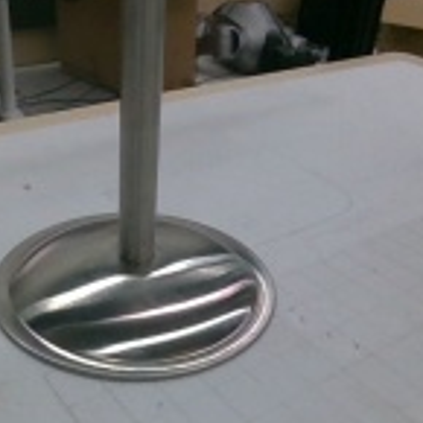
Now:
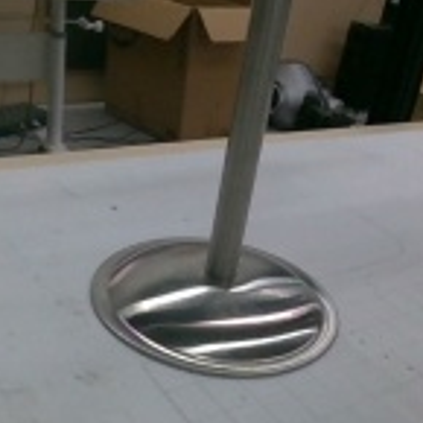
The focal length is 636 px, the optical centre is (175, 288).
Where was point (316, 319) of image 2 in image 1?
[249, 298]
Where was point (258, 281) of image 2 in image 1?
[180, 262]
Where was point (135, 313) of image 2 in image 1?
[37, 314]
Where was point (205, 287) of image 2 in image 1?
[118, 276]
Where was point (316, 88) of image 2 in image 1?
[277, 27]
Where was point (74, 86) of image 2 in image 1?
[24, 47]
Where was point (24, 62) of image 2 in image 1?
out of view
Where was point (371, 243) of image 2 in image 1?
[317, 200]
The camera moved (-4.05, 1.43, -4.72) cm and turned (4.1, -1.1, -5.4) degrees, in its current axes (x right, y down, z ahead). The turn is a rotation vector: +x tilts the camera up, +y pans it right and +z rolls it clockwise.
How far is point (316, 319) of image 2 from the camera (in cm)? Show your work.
Same point in image 1: (249, 298)
Lens distortion: small
With the camera's turn undone = (249, 298) rotated by (-4.1, 1.1, 5.4) degrees = (258, 351)
Disparity in x = 258 - 316 = -58 px
Pixels from centre = 258 - 175 = 83 px
Depth = (focal length × move right - pixels from centre × move ahead) / disparity = (636 × (-4.05) - 83 × (-4.72)) / (-58) = (-2575.8 - (-391.76)) / (-58) = -2184.04 / (-58) = 37.7 cm
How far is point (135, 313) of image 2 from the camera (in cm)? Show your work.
Same point in image 1: (37, 314)
Lens distortion: small
With the camera's turn undone = (37, 314) rotated by (-4.1, 1.1, 5.4) degrees = (45, 347)
Disparity in x = 45 - 135 = -90 px
Pixels from centre = 45 - 175 = -130 px
Depth = (focal length × move right - pixels from centre × move ahead) / disparity = (636 × (-4.05) - (-130) × (-4.72)) / (-90) = (-2575.8 - 613.6) / (-90) = -3189.4 / (-90) = 35.4 cm
